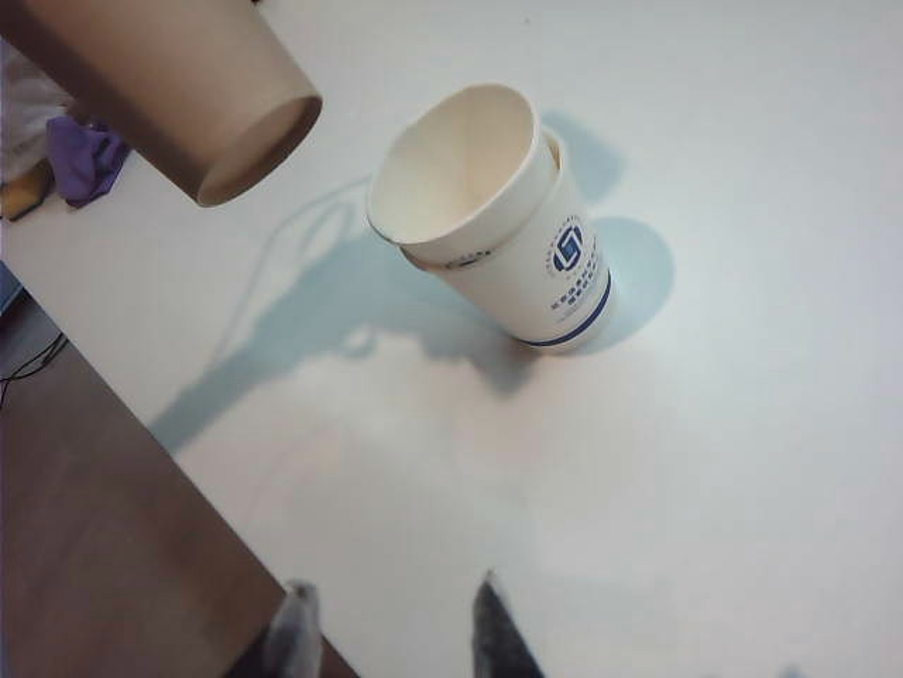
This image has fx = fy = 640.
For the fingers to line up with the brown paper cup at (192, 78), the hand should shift 7 cm to the left.
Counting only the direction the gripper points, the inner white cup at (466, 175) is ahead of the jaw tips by 20 cm.
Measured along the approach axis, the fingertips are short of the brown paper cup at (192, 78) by 13 cm.
